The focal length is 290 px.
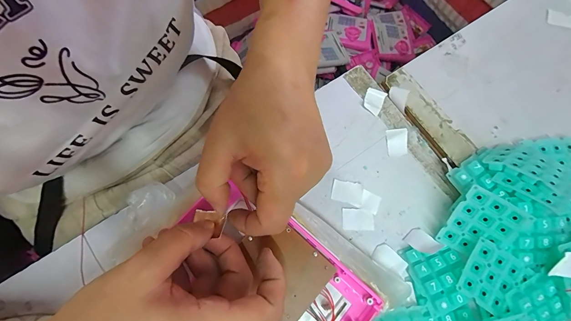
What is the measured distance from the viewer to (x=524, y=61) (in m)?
0.32

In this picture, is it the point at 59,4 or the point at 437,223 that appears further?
the point at 437,223

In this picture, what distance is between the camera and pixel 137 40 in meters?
0.21

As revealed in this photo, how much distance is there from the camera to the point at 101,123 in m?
0.22

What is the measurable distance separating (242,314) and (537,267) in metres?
0.25

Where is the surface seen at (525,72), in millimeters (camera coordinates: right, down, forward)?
(261, -96, 315)

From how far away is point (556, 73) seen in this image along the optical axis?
31.7 cm

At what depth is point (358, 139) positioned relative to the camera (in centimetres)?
30.4

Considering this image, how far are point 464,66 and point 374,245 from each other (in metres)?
0.22

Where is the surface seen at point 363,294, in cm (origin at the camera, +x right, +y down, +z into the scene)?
(6.2, 10.6, 22.9)

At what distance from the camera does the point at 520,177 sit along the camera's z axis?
249mm

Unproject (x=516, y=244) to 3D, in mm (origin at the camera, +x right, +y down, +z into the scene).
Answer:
(197, 72, 248)

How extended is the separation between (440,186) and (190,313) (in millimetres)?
255

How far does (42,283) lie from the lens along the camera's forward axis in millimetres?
263

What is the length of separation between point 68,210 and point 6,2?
0.27 metres

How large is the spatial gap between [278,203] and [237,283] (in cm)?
7.0

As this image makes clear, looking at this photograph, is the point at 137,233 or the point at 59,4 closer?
the point at 59,4

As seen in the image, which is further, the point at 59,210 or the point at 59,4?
the point at 59,210

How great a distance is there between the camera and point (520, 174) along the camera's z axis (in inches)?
9.76

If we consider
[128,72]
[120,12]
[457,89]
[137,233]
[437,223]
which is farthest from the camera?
[457,89]

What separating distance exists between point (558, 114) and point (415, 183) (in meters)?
0.17

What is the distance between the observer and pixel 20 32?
140 millimetres

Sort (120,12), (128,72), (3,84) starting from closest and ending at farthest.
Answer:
(3,84), (120,12), (128,72)
